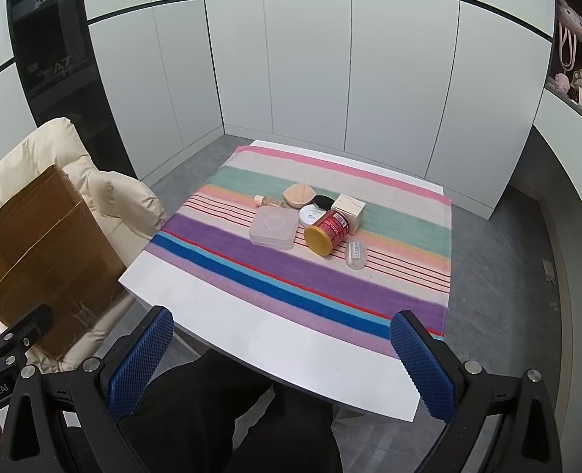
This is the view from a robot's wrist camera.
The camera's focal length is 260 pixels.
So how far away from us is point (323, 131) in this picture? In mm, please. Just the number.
1371
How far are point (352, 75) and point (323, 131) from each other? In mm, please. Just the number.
385
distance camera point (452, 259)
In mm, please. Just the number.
999
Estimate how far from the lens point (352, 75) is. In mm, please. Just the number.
1052
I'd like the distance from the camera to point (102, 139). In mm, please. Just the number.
976
